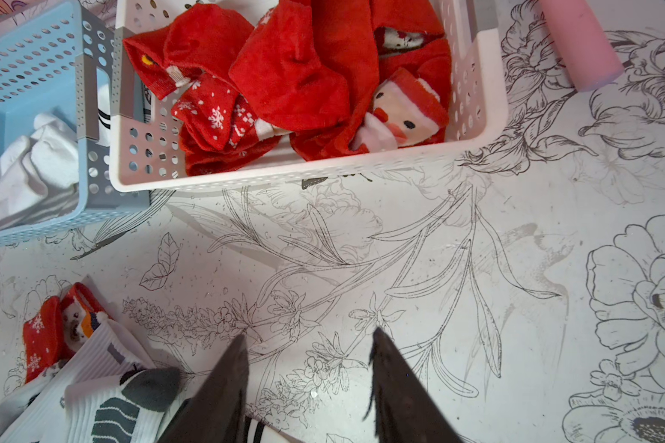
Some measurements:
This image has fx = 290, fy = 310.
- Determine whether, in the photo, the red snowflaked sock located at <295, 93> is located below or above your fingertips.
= Above
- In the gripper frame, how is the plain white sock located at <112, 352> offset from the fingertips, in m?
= 0.209 left, 0.194 down and 0.136 forward
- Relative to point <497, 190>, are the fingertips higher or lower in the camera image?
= Lower
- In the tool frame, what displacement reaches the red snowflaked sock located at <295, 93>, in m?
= 0.011 left, 0.052 up and 0.146 forward
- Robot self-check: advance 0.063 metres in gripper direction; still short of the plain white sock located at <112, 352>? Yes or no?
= Yes
